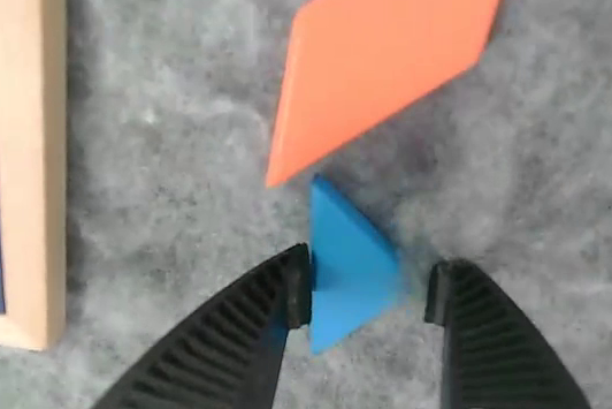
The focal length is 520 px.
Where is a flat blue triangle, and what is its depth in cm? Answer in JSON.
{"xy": [344, 250], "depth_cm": 11.5}
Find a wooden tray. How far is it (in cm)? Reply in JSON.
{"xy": [21, 134], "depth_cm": 10.2}
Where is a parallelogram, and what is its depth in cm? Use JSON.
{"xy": [397, 32], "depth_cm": 9.3}
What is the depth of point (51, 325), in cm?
12.5
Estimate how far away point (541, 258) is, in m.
0.12
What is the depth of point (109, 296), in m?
0.13
